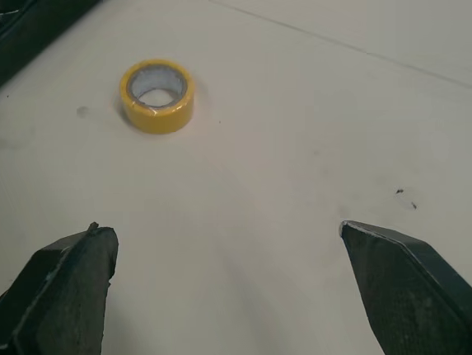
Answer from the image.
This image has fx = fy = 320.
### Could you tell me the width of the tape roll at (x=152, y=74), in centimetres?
3.9 centimetres

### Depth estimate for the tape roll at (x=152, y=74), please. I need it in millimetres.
193 millimetres

